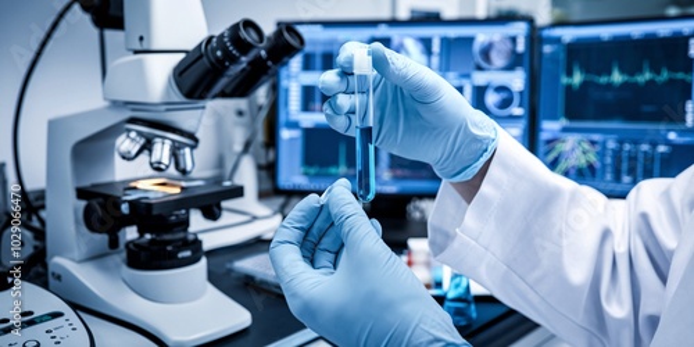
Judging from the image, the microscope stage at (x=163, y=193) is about 156 mm long.
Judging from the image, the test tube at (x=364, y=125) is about 128 mm long.
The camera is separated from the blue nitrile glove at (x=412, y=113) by 845 mm.
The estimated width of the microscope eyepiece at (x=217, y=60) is 42 mm.
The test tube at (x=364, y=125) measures 14 mm across.
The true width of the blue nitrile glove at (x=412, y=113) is 84 mm.
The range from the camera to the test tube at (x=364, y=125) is 755 mm.
